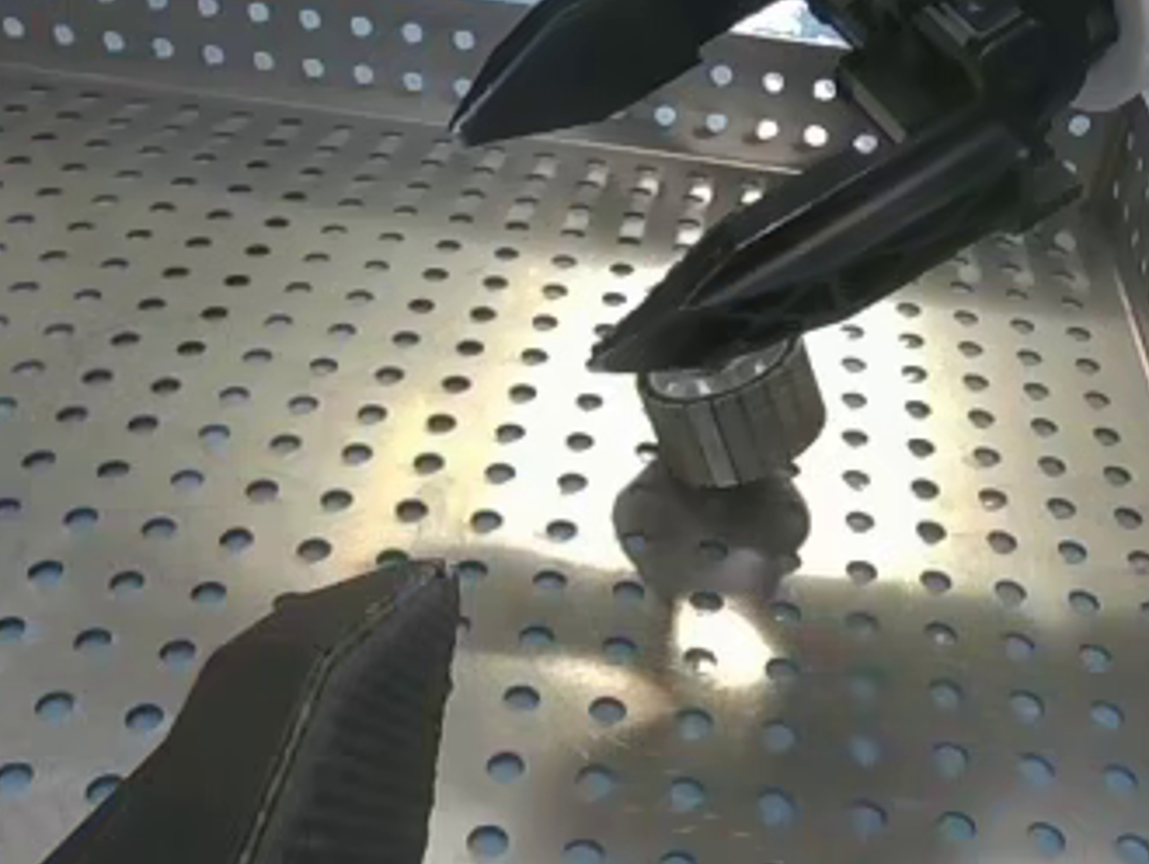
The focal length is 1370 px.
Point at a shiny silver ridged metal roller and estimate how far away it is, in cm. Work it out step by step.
Location: (736, 423)
Endpoints: (655, 438), (821, 400)
Size in the image = √((821 − 655)² + (438 − 400)²) = 170 px
Actual size ≈ 3.4 cm
Depth = focal length × actual size / size in the image = 1370 × 3.4 / 170 = 27.4 cm
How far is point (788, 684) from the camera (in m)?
0.236
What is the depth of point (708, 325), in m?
0.228
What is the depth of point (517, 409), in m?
0.293
